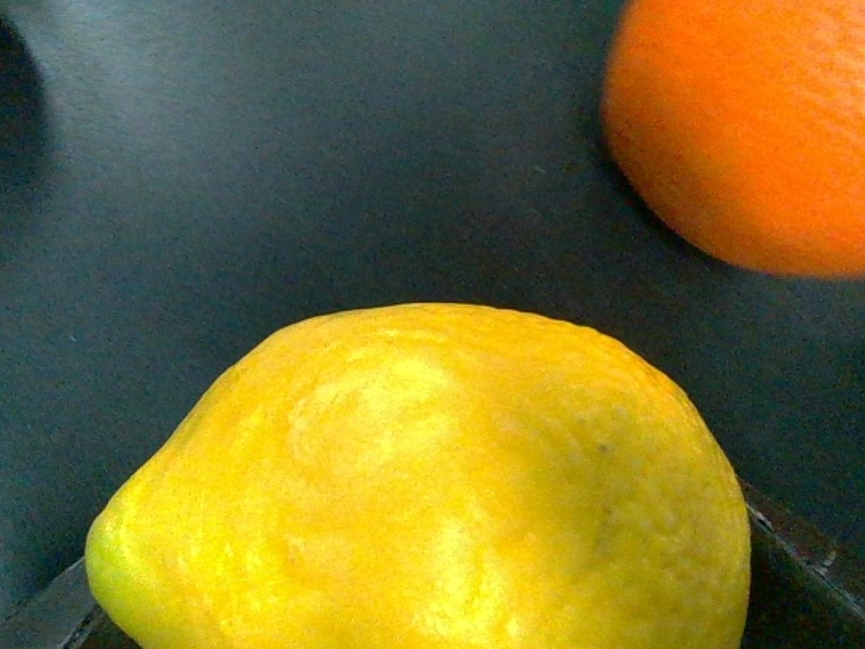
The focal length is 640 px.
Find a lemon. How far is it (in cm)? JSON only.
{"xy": [429, 515], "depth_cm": 6.0}
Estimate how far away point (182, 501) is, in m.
0.067
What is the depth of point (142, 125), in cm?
14.1
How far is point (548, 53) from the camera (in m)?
0.171
